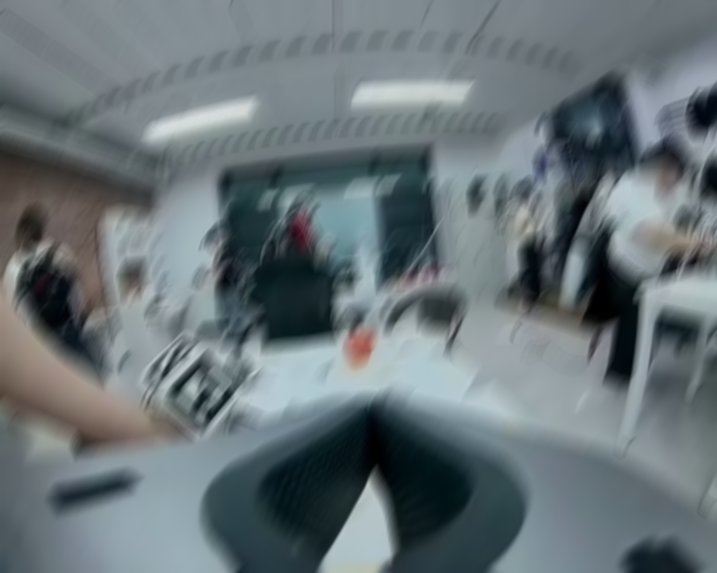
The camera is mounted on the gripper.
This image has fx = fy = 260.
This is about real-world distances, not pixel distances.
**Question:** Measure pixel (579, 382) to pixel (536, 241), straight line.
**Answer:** approximately 192 cm

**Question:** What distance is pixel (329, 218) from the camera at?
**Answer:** approximately 409 cm

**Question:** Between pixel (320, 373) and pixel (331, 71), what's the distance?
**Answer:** approximately 290 cm

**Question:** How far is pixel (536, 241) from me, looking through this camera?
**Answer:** approximately 282 cm

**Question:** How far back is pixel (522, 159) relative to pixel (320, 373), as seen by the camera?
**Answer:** approximately 328 cm

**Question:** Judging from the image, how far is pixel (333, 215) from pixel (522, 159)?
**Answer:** approximately 352 cm

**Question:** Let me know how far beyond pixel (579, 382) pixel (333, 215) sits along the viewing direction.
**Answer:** approximately 260 cm

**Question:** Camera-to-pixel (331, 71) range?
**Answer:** approximately 224 cm

